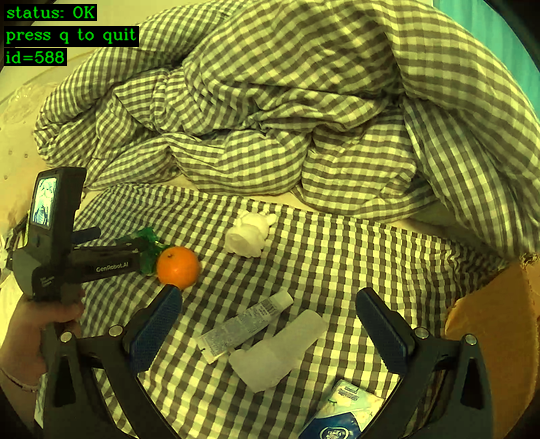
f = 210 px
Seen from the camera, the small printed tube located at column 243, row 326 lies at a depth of 201 mm.
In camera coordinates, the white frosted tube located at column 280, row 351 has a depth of 164 mm.
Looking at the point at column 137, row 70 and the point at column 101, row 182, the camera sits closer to the point at column 137, row 70.
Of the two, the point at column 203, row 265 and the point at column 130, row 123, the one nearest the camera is the point at column 203, row 265.
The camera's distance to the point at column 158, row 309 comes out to 80 mm.
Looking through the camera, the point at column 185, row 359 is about 175 mm away.
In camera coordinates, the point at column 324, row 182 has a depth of 298 mm.
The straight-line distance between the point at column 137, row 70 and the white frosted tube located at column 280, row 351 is 502 mm.
